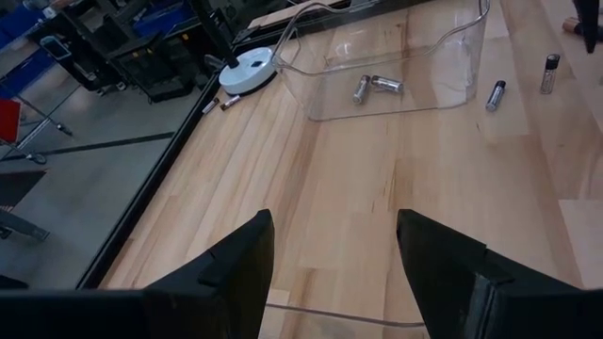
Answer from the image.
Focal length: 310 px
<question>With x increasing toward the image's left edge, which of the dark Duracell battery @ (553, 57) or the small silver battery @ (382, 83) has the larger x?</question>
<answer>the small silver battery</answer>
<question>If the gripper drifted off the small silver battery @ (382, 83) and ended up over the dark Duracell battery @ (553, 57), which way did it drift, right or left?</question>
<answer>right</answer>
